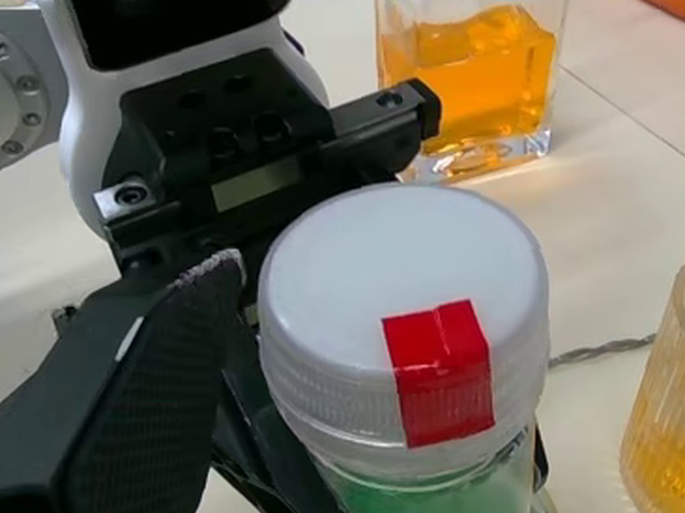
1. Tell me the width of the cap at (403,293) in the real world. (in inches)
1.3 inches
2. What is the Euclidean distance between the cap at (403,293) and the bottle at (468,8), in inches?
12.2 inches
